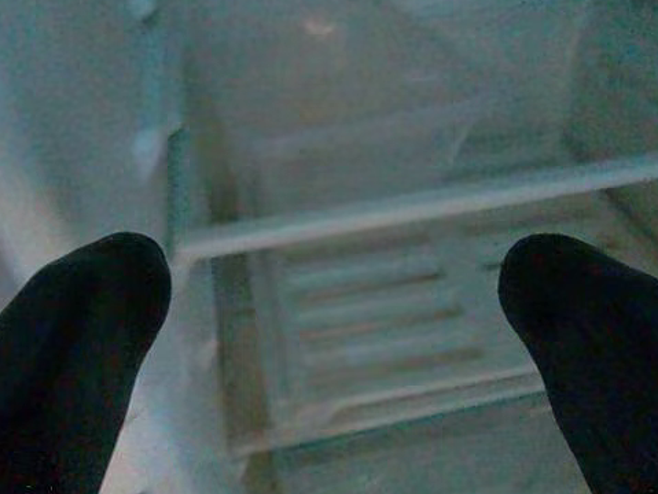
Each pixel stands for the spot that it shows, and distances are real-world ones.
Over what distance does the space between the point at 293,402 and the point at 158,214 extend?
0.174 meters

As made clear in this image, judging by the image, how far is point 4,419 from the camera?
57 mm

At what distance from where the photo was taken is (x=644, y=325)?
0.231ft

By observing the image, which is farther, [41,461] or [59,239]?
[59,239]

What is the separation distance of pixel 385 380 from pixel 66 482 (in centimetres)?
30.1

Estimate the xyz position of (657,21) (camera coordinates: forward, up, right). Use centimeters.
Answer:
(39.3, 15.9, 23.0)

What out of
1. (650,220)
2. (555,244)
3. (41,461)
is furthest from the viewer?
(650,220)

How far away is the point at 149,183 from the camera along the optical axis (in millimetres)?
215

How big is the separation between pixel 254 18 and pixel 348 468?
1.256 ft

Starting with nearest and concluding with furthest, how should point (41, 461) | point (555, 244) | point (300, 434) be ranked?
point (41, 461)
point (555, 244)
point (300, 434)

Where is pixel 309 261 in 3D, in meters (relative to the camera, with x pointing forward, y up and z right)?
(0.419, -0.010, -0.015)

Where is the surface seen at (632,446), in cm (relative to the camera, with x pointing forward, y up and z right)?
(7.0, -2.4, 3.7)

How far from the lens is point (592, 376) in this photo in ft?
0.254

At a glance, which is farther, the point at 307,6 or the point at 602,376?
the point at 307,6

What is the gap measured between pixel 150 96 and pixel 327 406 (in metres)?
0.213

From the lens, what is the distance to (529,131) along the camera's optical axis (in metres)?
0.503

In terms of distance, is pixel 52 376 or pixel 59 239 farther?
pixel 59 239

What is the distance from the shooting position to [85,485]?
2.81 inches

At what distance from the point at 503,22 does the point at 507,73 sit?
0.149ft

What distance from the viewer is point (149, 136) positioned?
0.222 m

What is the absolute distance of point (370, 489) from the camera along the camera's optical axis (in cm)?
50.6

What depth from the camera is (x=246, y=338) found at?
0.380 metres

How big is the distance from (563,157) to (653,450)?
474 millimetres
